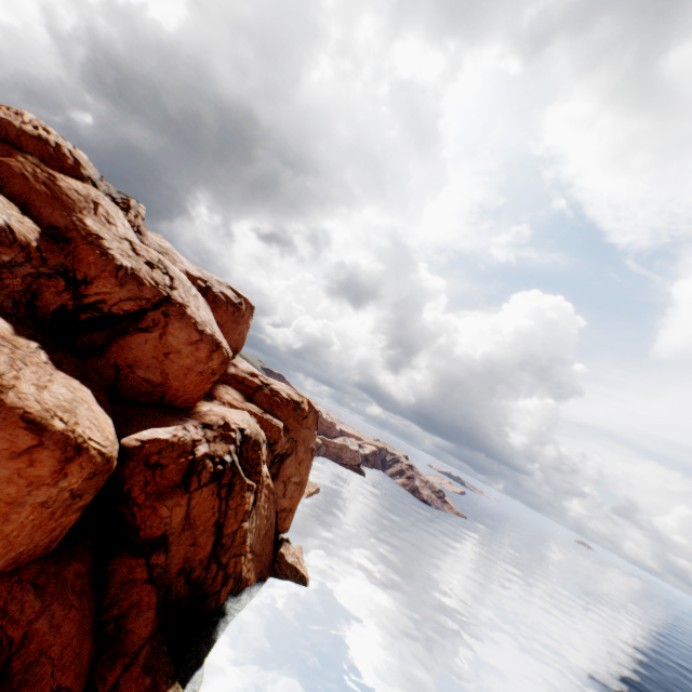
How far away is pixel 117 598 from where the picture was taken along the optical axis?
72.2ft

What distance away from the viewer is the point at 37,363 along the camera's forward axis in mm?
20656

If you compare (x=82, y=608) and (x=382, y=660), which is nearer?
(x=82, y=608)

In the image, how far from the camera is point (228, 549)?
101 feet

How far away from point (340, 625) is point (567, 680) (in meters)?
40.3

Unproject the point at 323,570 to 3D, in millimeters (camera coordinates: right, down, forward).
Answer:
(-3059, 30963, 47750)

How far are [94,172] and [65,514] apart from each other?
30755 millimetres

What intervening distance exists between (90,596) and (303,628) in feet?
72.8

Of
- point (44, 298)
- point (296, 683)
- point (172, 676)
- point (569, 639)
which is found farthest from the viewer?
point (569, 639)

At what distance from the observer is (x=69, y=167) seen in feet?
101

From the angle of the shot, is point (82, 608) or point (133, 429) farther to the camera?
point (133, 429)

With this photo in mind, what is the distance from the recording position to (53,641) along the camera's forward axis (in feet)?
59.2

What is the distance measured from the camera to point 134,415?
2841cm

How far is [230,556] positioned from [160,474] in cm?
1167

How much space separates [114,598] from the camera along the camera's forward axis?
71.9 feet

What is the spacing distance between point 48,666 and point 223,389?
3042 cm

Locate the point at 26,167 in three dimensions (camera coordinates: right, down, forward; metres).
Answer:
(-25.47, -14.26, 27.58)

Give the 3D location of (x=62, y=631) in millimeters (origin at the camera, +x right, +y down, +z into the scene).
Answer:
(-15112, 15227, 18422)

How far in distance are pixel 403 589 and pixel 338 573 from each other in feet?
40.9

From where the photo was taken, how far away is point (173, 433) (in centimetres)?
2655

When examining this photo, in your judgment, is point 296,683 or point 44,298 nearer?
point 44,298

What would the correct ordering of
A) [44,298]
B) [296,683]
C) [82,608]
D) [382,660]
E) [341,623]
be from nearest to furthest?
[82,608]
[44,298]
[296,683]
[382,660]
[341,623]

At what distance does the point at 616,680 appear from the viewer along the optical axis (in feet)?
196
